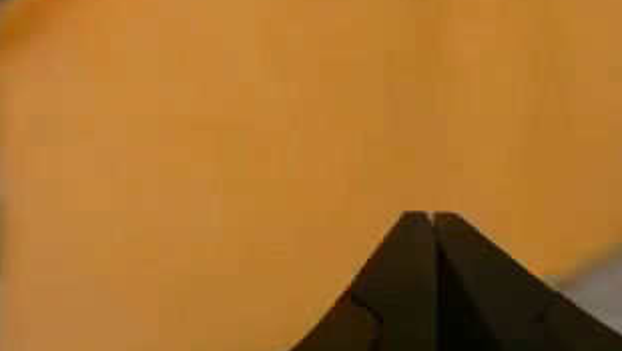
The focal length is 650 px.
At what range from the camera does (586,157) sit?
0.531 ft

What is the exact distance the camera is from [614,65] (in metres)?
0.165

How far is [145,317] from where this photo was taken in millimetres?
194

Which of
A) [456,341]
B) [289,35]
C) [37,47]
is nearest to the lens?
[456,341]

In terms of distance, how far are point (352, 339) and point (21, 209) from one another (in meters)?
0.181

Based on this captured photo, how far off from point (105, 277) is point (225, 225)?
4.0 cm

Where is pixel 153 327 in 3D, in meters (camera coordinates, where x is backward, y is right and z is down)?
(-0.192, -0.043, 0.042)

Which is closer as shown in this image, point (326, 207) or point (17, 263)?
point (326, 207)

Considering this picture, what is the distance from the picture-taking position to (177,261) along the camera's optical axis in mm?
195

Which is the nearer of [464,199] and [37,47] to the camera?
[464,199]

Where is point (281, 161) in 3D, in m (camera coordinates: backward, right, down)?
(-0.192, -0.008, -0.004)

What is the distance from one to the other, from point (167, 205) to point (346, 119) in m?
0.060

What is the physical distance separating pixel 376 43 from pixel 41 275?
0.124m

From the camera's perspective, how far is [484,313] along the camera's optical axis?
0.071 m

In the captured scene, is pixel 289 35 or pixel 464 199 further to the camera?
pixel 289 35

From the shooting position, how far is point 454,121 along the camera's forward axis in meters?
0.177

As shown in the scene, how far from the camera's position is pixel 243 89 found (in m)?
0.204

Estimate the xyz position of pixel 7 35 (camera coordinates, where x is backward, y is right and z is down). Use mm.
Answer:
(-244, -109, -51)

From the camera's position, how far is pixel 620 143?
160 millimetres

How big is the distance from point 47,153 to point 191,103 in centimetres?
5.3

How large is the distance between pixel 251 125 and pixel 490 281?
0.130 m

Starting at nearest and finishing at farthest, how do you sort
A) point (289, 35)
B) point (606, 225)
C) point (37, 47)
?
point (606, 225), point (289, 35), point (37, 47)

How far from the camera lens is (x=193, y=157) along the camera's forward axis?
20.3 cm
